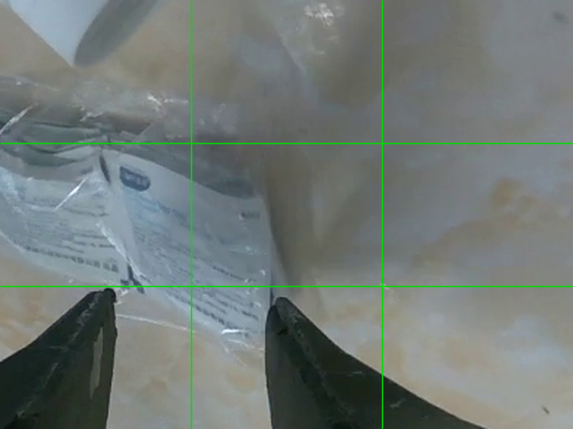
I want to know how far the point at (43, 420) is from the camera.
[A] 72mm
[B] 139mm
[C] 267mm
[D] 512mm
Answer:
[A]
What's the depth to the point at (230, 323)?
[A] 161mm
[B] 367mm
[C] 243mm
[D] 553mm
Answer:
[A]
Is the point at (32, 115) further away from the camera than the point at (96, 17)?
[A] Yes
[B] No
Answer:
[A]
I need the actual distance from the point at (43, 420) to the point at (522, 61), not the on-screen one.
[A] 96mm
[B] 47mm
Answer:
[A]
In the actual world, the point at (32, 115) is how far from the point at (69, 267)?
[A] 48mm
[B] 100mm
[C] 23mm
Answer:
[A]
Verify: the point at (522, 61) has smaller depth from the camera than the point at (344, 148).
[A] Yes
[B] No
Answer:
[A]
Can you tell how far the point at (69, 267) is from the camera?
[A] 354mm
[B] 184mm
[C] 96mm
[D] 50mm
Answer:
[B]
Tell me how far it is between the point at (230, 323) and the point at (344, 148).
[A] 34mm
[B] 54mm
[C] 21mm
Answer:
[B]
